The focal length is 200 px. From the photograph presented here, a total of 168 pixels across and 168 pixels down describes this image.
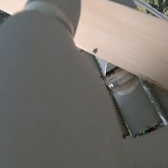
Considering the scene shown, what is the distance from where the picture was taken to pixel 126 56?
129 mm

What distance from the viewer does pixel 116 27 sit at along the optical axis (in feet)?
0.428

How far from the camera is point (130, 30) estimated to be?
127 mm

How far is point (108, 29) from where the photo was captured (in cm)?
13.3

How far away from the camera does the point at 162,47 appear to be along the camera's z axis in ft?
0.393
